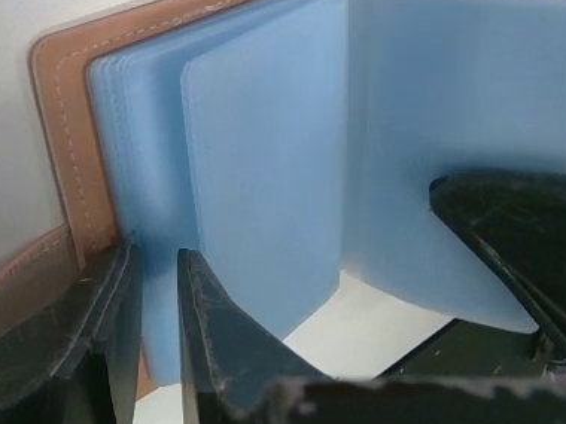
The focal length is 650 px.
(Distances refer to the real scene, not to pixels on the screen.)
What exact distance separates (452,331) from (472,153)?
0.596 feet

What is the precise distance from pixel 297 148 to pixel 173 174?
0.130ft

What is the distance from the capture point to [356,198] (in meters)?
0.197

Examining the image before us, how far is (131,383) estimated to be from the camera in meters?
0.138

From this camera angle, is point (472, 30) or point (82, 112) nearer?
point (82, 112)

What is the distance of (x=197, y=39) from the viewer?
5.28 inches

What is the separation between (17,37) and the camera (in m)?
0.111

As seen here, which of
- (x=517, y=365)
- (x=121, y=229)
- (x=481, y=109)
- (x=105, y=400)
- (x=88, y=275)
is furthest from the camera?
(x=517, y=365)

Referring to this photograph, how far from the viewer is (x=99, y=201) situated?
0.451ft

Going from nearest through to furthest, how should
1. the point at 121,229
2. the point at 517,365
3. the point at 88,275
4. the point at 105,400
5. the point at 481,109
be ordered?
1. the point at 105,400
2. the point at 88,275
3. the point at 121,229
4. the point at 481,109
5. the point at 517,365

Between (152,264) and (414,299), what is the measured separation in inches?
3.58

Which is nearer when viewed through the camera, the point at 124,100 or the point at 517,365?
the point at 124,100

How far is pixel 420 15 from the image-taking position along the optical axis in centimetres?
16.6

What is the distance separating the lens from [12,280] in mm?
129

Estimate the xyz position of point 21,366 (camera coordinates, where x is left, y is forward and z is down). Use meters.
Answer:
(0.032, 0.075, 0.019)

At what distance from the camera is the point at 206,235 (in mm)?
153

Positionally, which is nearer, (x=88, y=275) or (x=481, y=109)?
(x=88, y=275)

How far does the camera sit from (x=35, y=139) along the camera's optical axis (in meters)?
0.122

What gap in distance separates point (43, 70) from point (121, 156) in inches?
0.98

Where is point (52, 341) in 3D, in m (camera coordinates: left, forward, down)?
(0.031, 0.085, 0.018)

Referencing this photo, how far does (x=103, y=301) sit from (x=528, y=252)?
0.111 m

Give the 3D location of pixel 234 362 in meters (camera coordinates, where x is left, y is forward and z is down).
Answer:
(0.006, 0.082, 0.019)

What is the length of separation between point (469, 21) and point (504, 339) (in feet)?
0.902
